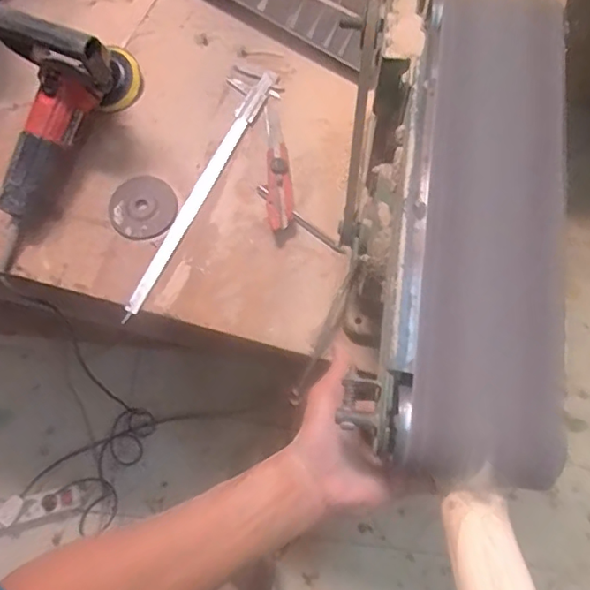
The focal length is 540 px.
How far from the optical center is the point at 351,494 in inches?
16.07

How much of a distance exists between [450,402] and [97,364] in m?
1.109

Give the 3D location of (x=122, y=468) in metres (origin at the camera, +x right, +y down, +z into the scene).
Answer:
(-0.407, 0.409, 1.267)

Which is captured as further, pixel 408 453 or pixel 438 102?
pixel 438 102

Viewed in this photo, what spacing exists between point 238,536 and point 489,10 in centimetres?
47.1

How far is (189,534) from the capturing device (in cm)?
37.5

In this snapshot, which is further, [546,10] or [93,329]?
[93,329]

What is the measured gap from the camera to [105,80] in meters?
0.678

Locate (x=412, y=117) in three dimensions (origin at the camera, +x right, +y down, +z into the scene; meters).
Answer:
(0.095, -0.144, 0.434)

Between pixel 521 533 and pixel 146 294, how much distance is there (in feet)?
3.429

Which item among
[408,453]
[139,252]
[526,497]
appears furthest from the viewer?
[526,497]

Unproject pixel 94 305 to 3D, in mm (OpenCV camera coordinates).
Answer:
(-475, 24, 1269)

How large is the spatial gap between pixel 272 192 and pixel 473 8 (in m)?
0.317

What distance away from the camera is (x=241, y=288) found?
26.56 inches

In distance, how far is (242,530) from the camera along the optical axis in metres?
0.391

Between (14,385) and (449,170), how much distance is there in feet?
4.126

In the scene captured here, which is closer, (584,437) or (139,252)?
(139,252)

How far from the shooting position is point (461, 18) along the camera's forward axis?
45.9cm

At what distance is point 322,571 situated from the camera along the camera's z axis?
1.237 meters

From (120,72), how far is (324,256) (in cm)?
35.5

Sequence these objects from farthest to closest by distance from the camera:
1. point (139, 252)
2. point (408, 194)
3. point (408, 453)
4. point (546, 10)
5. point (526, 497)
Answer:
1. point (526, 497)
2. point (139, 252)
3. point (546, 10)
4. point (408, 194)
5. point (408, 453)

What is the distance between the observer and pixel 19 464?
4.327 feet

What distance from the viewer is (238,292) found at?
0.672 metres
